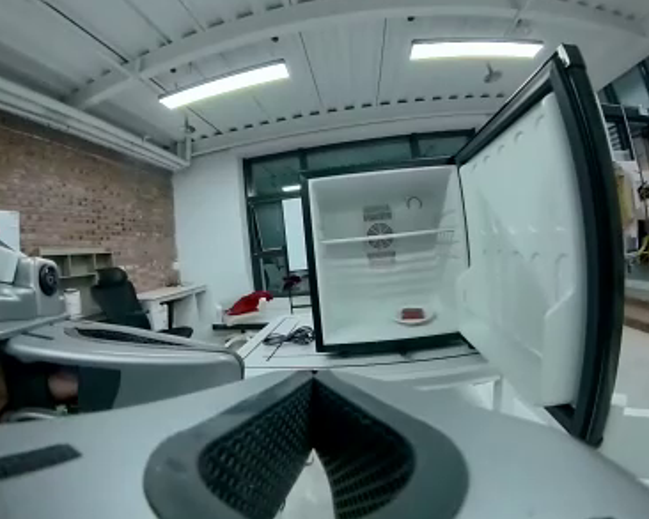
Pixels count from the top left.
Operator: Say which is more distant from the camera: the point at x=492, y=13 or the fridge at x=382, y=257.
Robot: The point at x=492, y=13
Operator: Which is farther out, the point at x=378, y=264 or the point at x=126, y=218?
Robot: The point at x=126, y=218
